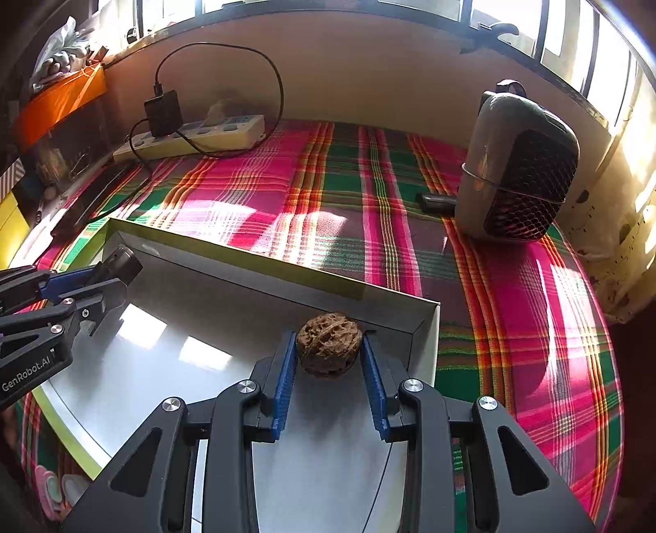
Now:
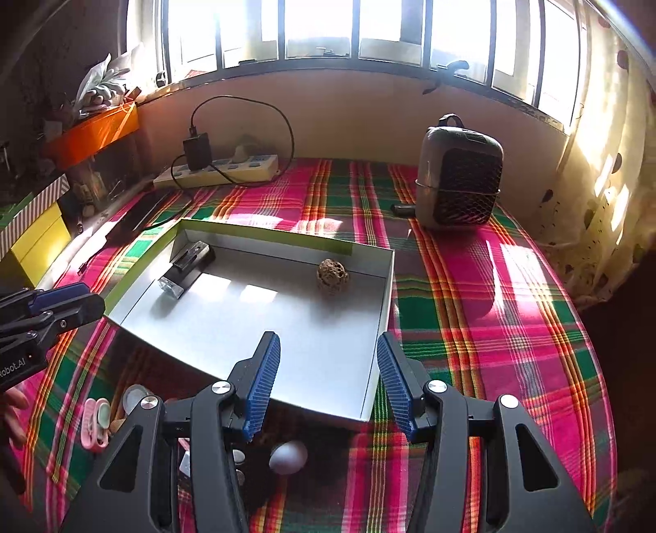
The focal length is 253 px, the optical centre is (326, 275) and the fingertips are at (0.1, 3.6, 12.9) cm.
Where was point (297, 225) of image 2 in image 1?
[277, 221]
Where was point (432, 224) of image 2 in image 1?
[478, 233]
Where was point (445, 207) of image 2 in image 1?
[503, 213]
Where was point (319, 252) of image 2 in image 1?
[307, 290]
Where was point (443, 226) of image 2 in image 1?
[492, 237]
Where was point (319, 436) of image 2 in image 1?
out of view
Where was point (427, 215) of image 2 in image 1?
[475, 220]
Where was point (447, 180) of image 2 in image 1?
[513, 175]
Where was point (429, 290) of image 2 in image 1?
[473, 353]
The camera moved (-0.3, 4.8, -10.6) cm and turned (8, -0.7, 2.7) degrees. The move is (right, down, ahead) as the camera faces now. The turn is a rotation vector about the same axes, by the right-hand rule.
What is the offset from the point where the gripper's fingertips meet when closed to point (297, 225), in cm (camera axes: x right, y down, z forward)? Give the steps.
Same point in image 1: (277, 221)
Lens distortion: small
Corrected for the turn = (277, 221) rotated by (-8, 0.7, -2.7) degrees = (279, 259)
Shift in y = 259 − 225 = 34 px
Pixels from centre = 259 − 275 = -16 px
Depth = (focal length × move down − pixels from centre × move ahead) / shift = (253 × 4.8 − (-16) × (-10.6)) / 34 = (1214.4 − 169.6) / 34 = 1044.8 / 34 = 30.7 cm
Right of the camera = (x − centre x) × depth / focal length = (297 − 326) × 30.7 / 253 = -3.5 cm
Down from the camera = (y − centre y) × depth / focal length = (225 − 275) × 30.7 / 253 = -6.1 cm
From the fingertips = (right, down, depth) − fingertips = (-3.5, -6.1, 30.7) − (0.1, 3.6, 12.9) = (-3.6, -9.7, 17.8) cm
Between the fingers? no
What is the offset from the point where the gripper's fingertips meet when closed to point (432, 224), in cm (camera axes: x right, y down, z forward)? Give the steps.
Same point in image 1: (478, 233)
Lens distortion: too large to triangulate
Estimated depth ≈ 29.1 cm
Right of the camera ≈ 13.3 cm
Down from the camera ≈ -6.3 cm
From the fingertips = (right, down, depth) − fingertips = (13.3, -6.3, 29.1) − (0.1, 3.6, 12.9) = (13.2, -9.9, 16.2) cm
Between the fingers? no
